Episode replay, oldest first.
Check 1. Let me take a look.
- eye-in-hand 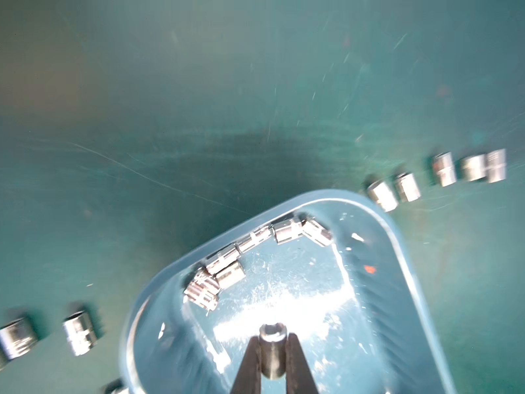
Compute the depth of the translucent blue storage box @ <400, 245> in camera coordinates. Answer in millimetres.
124 millimeters
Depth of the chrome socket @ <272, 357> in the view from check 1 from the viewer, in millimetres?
81 millimeters
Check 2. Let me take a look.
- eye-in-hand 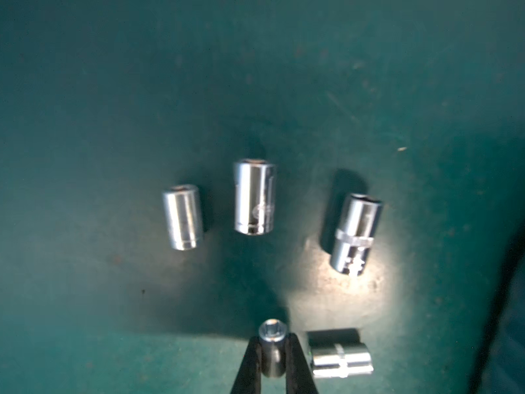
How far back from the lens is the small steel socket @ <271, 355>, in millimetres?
82 millimeters
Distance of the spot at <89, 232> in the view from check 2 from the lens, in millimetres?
83 millimeters
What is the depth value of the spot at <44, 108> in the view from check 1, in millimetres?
157 millimeters
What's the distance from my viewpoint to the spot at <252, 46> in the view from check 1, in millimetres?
169 millimeters
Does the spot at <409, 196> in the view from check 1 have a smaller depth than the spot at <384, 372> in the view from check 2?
No
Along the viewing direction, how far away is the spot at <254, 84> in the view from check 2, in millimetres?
68 millimeters
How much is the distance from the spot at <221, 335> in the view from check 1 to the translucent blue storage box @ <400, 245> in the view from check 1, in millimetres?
152 millimeters
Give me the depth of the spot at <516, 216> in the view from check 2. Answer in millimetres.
79 millimeters
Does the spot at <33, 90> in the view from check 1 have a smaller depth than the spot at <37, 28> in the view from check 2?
No
